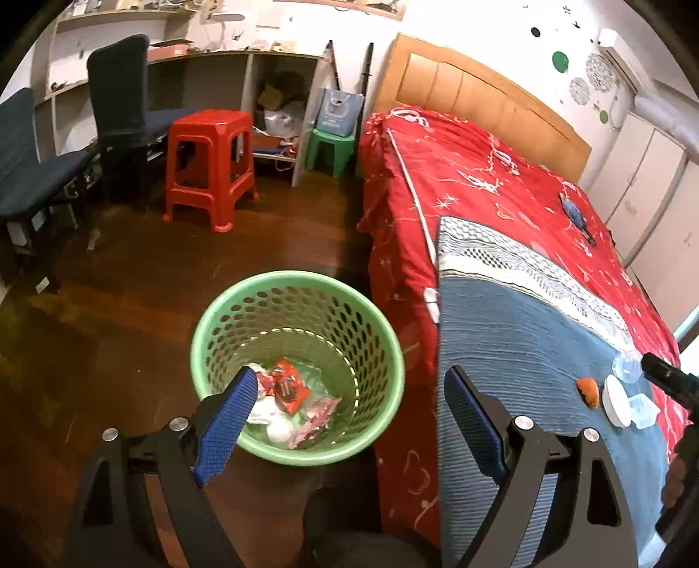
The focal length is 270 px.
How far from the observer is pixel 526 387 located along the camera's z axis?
0.232 metres

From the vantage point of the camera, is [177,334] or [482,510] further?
[177,334]

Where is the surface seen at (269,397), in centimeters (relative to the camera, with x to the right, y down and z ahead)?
(-14.3, 18.2, 45.1)

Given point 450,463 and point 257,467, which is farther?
point 257,467

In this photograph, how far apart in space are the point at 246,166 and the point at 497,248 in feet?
3.654

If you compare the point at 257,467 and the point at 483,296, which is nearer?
the point at 483,296

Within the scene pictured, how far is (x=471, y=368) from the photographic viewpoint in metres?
0.257

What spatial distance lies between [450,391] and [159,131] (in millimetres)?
1334

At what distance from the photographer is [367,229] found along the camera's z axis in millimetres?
828

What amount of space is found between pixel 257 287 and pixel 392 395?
0.769 feet

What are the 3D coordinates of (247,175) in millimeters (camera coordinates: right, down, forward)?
(-456, -548, 1064)

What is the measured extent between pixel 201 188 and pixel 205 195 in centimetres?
10.1

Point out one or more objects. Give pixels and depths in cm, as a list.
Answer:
- small green stool [341,150]: 146.9 cm
- red wrapper [288,387]: 46.9 cm
- red stool [210,162]: 82.5 cm
- wooden headboard [481,96]: 120.4 cm
- red cover [481,184]: 71.2 cm
- green perforated trash basket [280,289]: 39.6 cm

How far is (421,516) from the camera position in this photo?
225mm

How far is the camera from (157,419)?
516mm

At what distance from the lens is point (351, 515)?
0.488m

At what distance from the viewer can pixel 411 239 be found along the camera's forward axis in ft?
1.510

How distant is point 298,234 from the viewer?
3.711 ft
